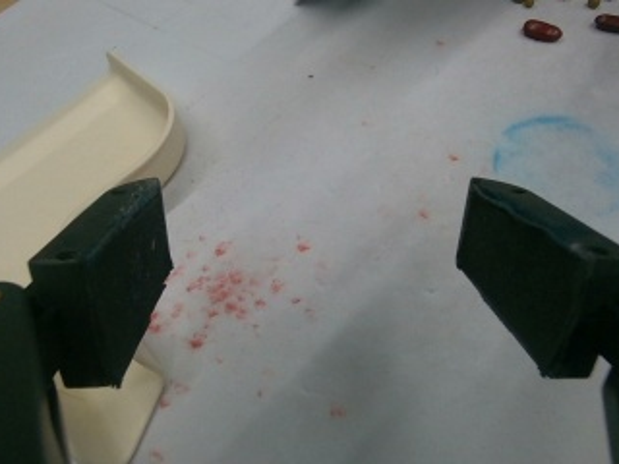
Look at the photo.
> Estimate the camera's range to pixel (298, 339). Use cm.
14.0 cm
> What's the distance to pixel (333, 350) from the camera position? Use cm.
13.6 cm
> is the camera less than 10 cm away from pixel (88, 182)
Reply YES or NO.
NO
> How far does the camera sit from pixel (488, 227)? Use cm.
9.6 cm
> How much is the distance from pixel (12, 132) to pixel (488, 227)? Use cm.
25.5 cm
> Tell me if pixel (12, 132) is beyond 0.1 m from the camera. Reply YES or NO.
YES
